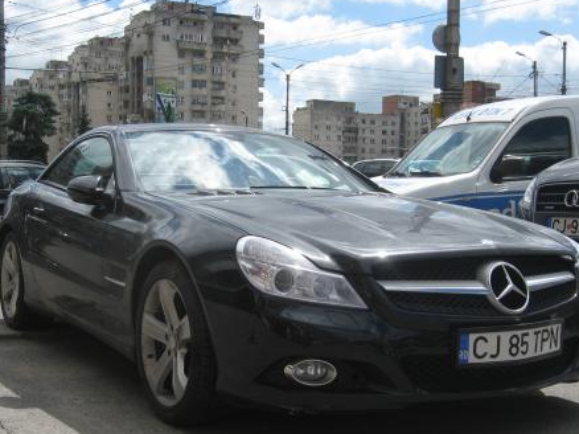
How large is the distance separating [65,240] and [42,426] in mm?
1459

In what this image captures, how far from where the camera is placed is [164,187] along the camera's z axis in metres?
4.57

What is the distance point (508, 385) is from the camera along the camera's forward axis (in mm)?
3523

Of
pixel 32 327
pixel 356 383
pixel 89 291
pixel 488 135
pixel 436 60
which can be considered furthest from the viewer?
pixel 436 60

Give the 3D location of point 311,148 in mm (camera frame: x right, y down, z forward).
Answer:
(142, -443, 5507)

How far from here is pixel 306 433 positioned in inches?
149

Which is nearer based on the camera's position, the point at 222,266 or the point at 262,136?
the point at 222,266

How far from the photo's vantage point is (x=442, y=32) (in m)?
17.3

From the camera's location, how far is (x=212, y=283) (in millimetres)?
3562

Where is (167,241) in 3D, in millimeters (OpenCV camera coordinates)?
(-571, 114, 3920)

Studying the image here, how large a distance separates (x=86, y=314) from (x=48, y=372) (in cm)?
49

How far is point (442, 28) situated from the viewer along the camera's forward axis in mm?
17369

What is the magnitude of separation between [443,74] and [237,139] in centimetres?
1267

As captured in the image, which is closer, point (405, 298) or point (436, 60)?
point (405, 298)

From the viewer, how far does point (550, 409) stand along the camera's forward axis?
4166mm

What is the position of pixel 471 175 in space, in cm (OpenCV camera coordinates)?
(175, -40, 816)

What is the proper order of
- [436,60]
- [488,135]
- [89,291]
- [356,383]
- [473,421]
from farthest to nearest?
[436,60], [488,135], [89,291], [473,421], [356,383]

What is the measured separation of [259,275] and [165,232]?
0.76 meters

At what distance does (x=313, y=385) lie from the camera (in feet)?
10.9

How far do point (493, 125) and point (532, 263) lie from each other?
5.15 m

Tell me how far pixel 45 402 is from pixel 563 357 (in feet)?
8.46

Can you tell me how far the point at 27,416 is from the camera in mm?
4108

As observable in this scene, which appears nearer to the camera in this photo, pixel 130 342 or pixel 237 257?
pixel 237 257
